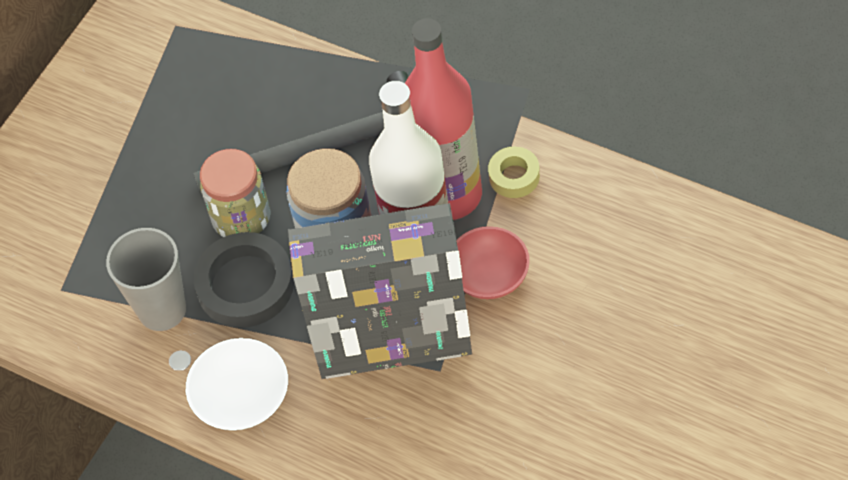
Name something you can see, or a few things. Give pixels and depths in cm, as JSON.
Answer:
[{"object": "cup", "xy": [146, 268], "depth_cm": 224.3}]

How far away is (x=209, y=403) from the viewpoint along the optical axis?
2191 millimetres

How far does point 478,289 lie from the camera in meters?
2.240

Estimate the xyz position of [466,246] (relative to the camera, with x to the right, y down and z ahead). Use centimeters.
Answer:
(4.7, 0.7, 226.0)

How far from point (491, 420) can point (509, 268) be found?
187 mm

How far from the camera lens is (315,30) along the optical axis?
11.622ft

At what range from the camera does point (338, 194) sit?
2.168 m

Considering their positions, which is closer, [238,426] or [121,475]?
[238,426]

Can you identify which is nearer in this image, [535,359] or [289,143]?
[535,359]

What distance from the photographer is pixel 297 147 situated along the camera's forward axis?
7.674ft

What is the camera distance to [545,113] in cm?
340.6

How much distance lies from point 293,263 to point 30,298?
41.1 centimetres

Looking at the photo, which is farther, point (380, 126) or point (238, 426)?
point (380, 126)

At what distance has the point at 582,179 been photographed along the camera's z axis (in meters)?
2.312

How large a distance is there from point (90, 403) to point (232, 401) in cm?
16.3

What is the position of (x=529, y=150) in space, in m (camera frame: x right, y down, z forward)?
(0.122, -0.103, 2.339)

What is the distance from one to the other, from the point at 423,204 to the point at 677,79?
54.13 inches

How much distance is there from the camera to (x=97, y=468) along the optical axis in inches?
122.99
